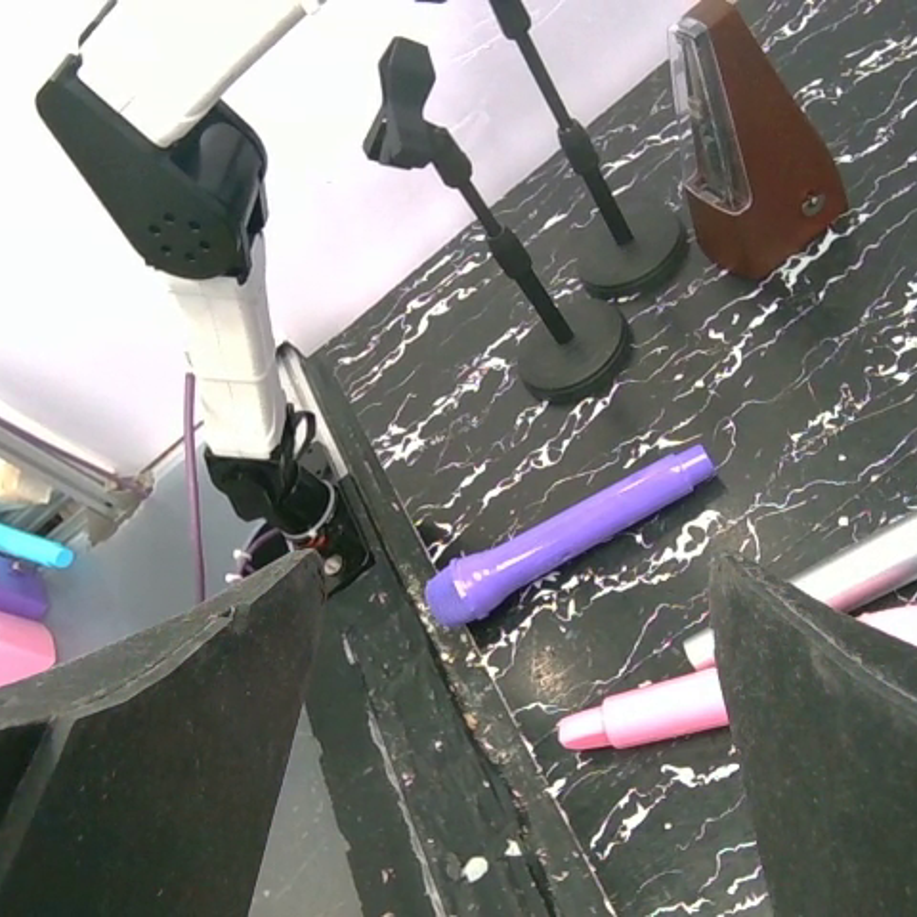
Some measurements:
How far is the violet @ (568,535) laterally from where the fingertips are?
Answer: 3.6 cm right
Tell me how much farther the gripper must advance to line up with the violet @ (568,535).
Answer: approx. 23.4 cm
